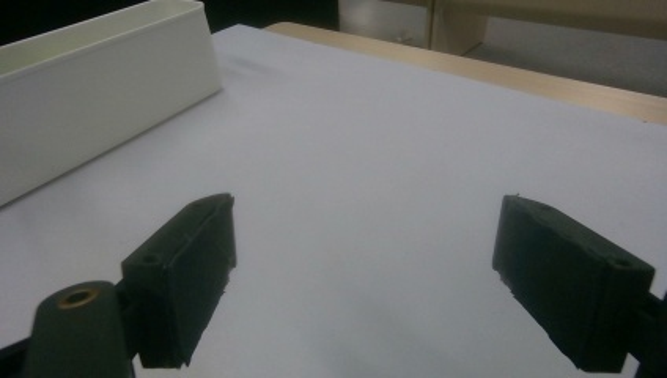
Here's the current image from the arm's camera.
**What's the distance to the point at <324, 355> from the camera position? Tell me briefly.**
It's about 0.180 m away.

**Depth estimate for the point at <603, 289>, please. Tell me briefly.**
It's 0.064 m away.

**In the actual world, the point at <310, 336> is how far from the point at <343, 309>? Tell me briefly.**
Straight line: 0.024 m.

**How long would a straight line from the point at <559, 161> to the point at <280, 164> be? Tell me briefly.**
That's roughly 0.229 m.

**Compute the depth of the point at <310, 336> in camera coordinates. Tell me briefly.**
Maybe 0.188 m.

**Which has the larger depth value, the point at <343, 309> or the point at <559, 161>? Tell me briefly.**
The point at <559, 161> is deeper.

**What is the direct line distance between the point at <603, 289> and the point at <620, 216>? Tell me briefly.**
~0.216 m

